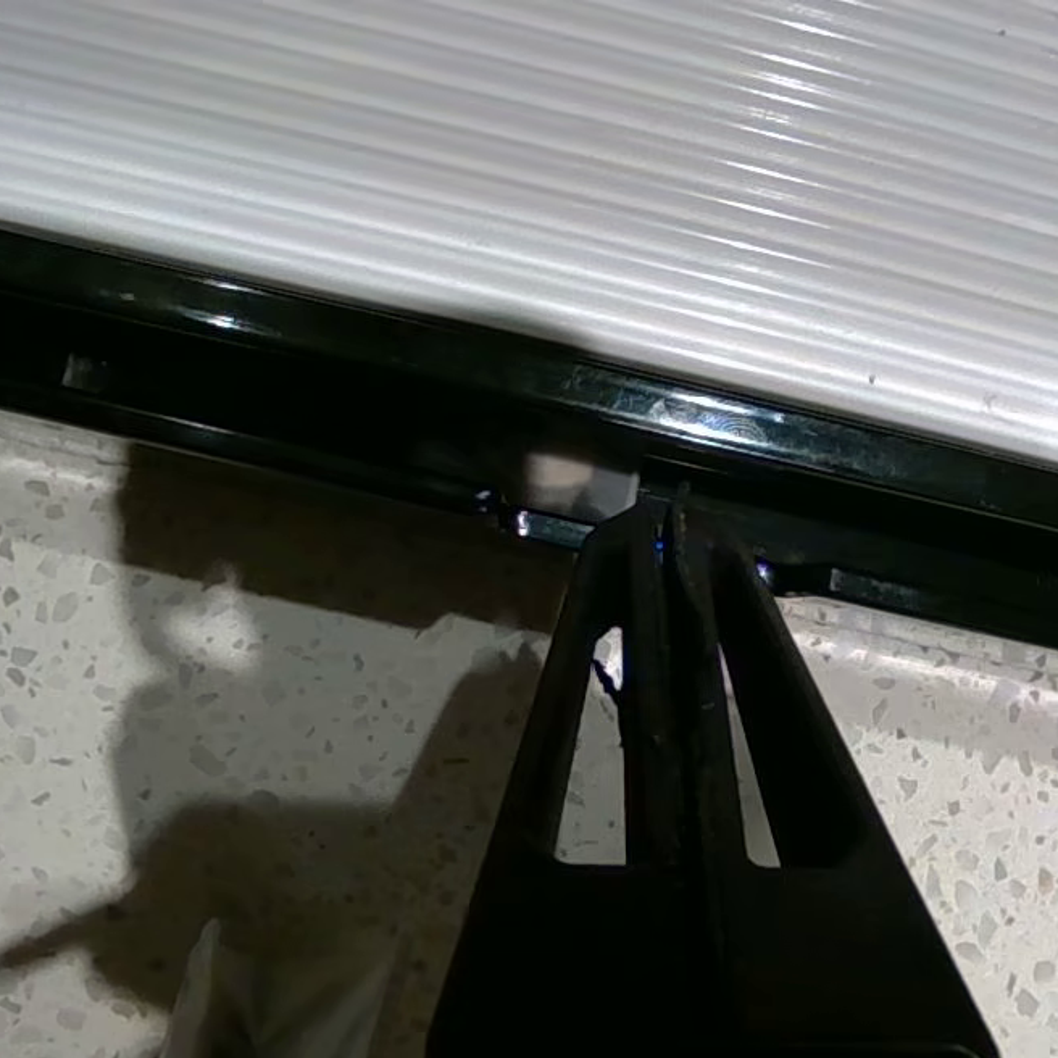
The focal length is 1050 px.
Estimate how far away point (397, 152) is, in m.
0.13
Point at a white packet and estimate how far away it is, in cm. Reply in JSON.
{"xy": [250, 1034], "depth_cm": 17.3}
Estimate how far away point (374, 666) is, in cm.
18.9
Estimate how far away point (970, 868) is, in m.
0.20
